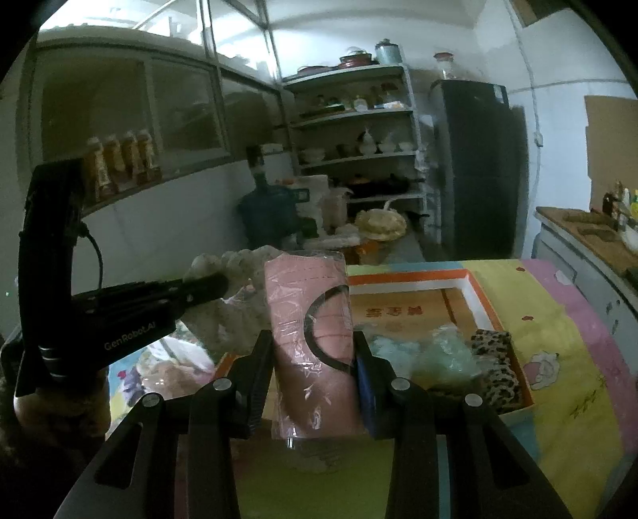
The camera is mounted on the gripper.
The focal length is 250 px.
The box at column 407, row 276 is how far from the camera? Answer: It's roughly 33 cm from the lens.
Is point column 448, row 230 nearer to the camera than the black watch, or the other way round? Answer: I can't find the black watch in this picture.
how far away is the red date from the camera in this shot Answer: I don't see any red date in this image.
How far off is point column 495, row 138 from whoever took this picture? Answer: 121 cm or so.
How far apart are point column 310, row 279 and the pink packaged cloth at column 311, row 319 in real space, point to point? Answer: ~2 cm
